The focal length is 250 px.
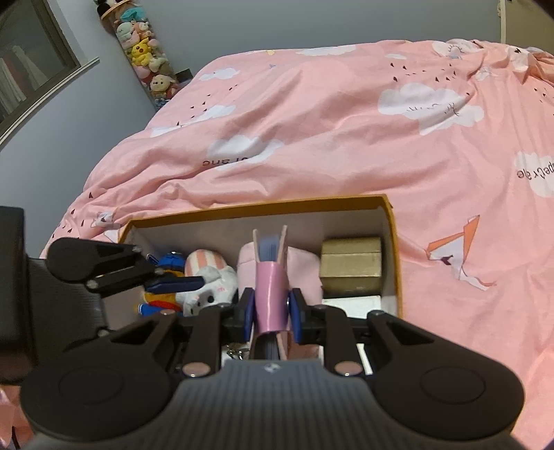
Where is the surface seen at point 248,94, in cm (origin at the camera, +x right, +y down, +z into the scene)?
(-5.5, -30.4, 50.7)

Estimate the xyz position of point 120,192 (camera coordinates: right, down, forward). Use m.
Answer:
(-0.296, -0.081, 0.439)

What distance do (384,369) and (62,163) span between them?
5.648ft

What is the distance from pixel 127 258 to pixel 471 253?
14.07 inches

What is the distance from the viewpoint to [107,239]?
412 mm

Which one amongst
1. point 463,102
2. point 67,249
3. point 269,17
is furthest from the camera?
point 269,17

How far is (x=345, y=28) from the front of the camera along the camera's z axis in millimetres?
1230

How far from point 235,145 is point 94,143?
1489 millimetres

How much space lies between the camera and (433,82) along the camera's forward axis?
1.344 feet

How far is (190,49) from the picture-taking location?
1.523m

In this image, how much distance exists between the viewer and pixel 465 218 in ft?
0.885

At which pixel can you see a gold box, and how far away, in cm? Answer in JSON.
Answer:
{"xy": [351, 268], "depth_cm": 23.4}

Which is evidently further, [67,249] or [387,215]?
[387,215]

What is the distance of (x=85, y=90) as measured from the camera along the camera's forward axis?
3.888ft

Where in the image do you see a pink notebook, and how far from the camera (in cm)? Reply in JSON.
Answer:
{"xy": [272, 291], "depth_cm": 12.2}

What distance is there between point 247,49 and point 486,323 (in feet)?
6.405

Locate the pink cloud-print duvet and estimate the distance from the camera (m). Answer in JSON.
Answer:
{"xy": [312, 138], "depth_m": 0.386}

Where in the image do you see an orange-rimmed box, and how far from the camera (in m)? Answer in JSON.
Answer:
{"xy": [390, 223], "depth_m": 0.191}

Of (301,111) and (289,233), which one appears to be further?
(301,111)

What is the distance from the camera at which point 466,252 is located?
250 millimetres

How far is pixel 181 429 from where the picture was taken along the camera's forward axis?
38 mm
